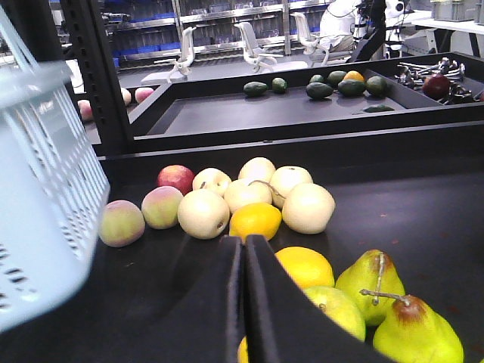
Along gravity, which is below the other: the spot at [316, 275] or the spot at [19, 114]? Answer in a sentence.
It's the spot at [316, 275].

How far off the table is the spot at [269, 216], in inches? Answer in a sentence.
It's 1.8 inches up.

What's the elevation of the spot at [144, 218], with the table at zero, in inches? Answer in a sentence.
Its height is 0.9 inches.

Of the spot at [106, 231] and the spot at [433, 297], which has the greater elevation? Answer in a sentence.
It's the spot at [106, 231].

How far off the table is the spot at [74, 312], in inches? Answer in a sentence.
Its height is 0.0 inches.

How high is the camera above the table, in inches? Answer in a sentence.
The camera is at 14.1 inches.

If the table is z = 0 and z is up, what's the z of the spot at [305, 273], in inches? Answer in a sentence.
It's 2.1 inches up.

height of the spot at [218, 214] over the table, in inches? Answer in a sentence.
Its height is 1.8 inches.

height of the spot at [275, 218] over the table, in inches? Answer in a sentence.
It's 1.5 inches up.

